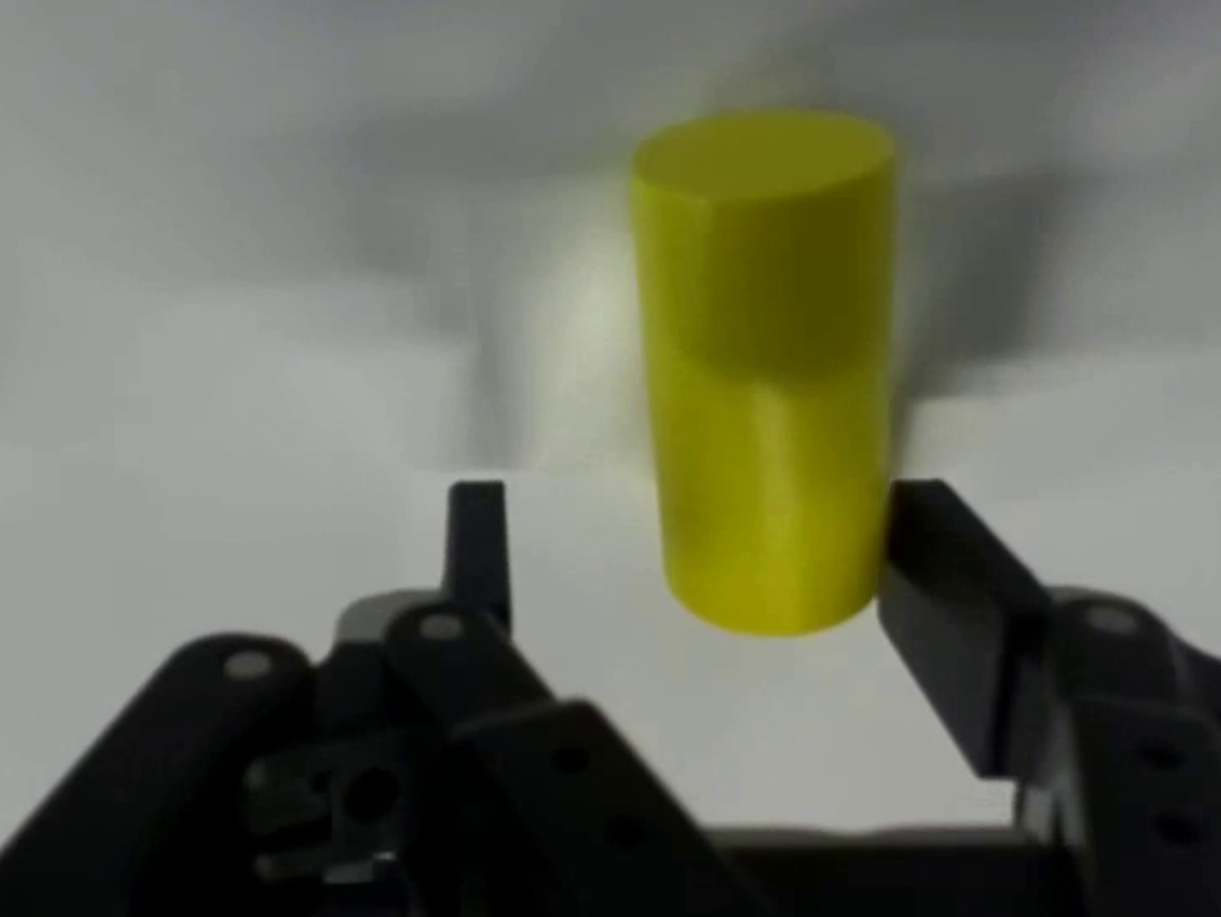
Operator: I'd like to know the width of the plain yellow cylindrical block at pixel (766, 184). [mm] No need to be exact. Write numbers in words.
Robot: Twenty-eight millimetres
Operator: Actual length of the plain yellow cylindrical block at pixel (766, 184), please. [mm] No need to be exact. Write numbers in words.
Robot: Sixty-five millimetres
